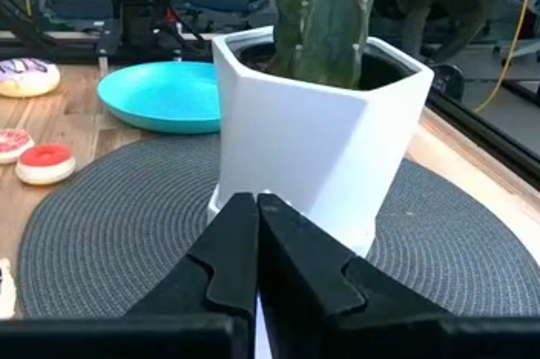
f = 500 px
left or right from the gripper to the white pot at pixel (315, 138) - right
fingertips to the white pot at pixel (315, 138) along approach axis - 17.8 cm
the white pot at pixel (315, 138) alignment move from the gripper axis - 5.2 cm right, 5.4 cm down
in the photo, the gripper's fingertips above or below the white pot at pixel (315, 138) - below
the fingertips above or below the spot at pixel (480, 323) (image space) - above
